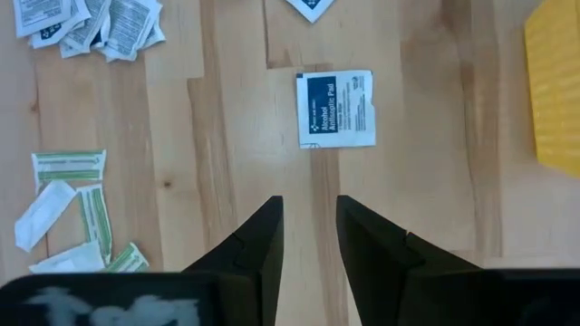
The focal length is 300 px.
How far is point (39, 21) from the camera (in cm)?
21.1
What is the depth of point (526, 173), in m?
0.18
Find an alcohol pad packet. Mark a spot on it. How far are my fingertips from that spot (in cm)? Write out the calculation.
Where the fingertips would meet: pixel (316, 213), depth ≈ 10.9 cm
Alcohol pad packet: pixel (337, 122), depth ≈ 19.6 cm
Ahead = object depth − fingertip depth = 19.6 − 10.9 = 8.7 cm
Right of the fingertips ≈ 2.3 cm
Down from the fingertips ≈ -4.5 cm
Distance = √(ahead² + right² + down²) = √(8.7² + 2.3² + (-4.5)²) = 10.1 cm
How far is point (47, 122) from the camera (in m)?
0.22
